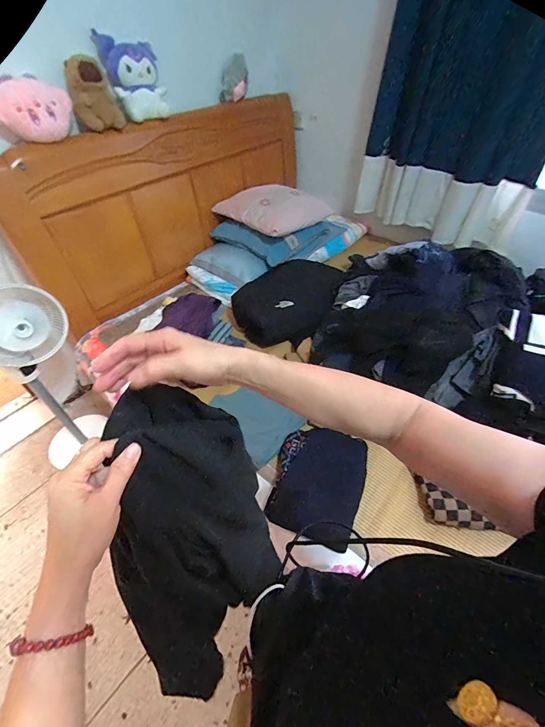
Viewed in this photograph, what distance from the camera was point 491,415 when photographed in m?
0.972

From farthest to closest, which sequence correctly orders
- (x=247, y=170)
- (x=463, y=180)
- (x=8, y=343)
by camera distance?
1. (x=247, y=170)
2. (x=463, y=180)
3. (x=8, y=343)

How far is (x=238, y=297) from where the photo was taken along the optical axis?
1.302 m

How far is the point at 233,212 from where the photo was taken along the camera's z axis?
1521mm

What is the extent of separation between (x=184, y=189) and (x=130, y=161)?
256 mm

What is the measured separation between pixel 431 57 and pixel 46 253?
1.366 meters

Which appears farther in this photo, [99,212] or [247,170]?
[247,170]

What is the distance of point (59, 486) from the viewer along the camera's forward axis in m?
0.263

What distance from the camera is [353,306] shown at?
45.18 inches

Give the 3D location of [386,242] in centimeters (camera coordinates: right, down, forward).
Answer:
(66.7, -70.3, 187.3)

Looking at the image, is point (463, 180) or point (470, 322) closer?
point (470, 322)

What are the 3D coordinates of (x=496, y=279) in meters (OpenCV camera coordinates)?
(0.740, -0.277, 1.060)

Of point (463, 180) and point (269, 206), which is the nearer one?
point (463, 180)

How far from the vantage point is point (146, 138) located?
4.188ft

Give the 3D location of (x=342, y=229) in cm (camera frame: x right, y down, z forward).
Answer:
(38.9, -74.4, 178.3)

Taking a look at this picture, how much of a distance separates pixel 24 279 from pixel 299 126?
1.772m

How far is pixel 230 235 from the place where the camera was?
5.217 feet

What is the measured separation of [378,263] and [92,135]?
43.89 inches

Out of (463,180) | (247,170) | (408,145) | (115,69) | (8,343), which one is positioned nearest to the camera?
(8,343)

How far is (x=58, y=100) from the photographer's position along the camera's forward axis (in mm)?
1032

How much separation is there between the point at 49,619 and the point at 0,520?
151.9 cm

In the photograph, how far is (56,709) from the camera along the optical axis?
0.226 m

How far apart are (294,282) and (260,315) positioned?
19.6 cm
